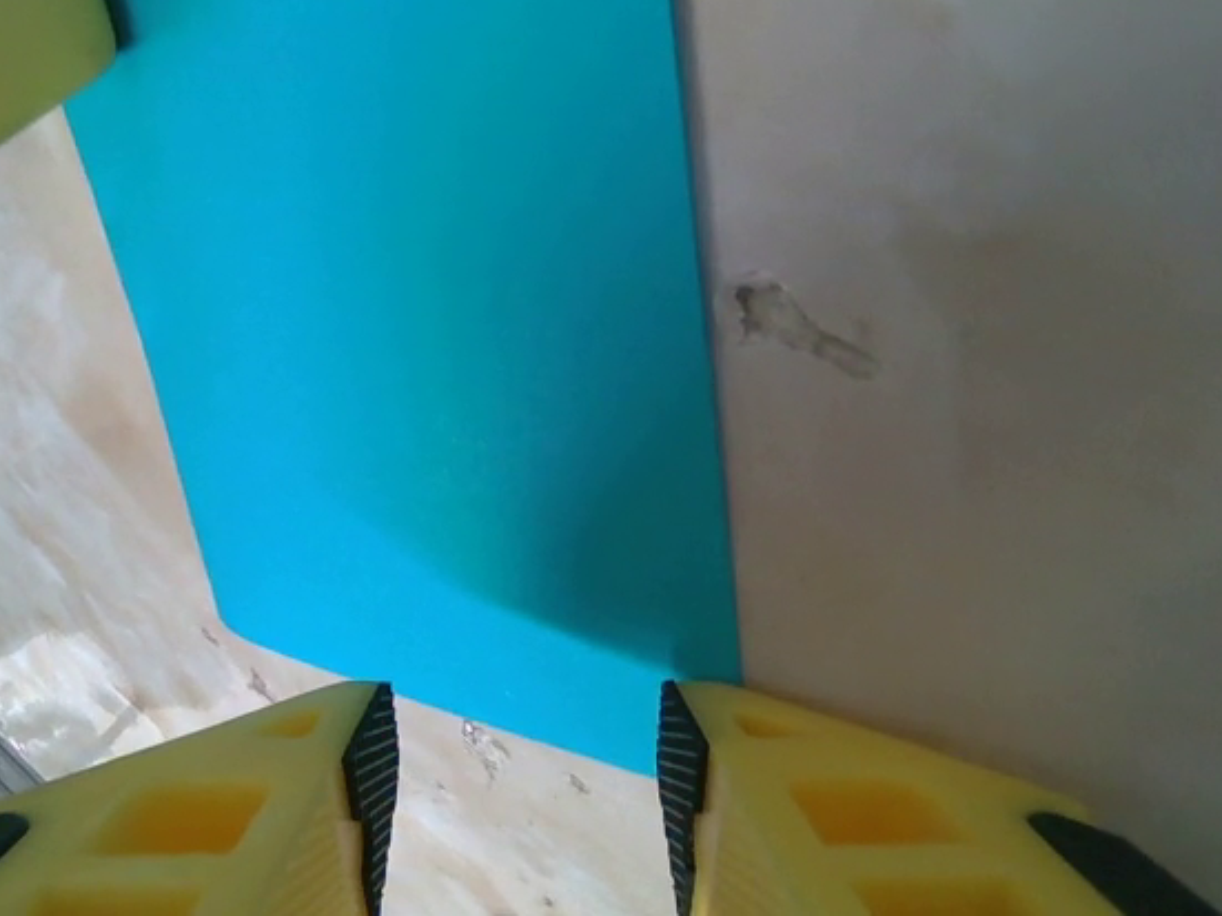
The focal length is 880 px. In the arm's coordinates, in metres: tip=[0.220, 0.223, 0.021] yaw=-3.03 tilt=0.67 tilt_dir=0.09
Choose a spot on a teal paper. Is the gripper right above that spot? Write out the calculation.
Teal paper: at (382, 138)
Spot straight below the gripper: (590, 663)
Gap right in the picture ≈ -0.028 m
Gap up in the picture ≈ 0.056 m
Picture right, in the arm's axes = (cos(yaw), sin(yaw)) = (cos(-3.03), sin(-3.03)) = (-0.994, -0.111)
Picture up, in the arm's axes = (-sin(yaw), cos(yaw)) = (0.111, -0.994)
Move = gap right × picture right + gap up × picture up = -0.028 × (-0.994, -0.111) + 0.056 × (0.111, -0.994) = (0.034, -0.053) m
Goal = tip + move = (0.220, 0.223) + (0.034, -0.053) = (0.254, 0.170) m
Length of the move = √(0.034² + (-0.053)²) = 0.063 m
Lined up (within 0.02 m)? 0.063 ≥ 0.02, so no
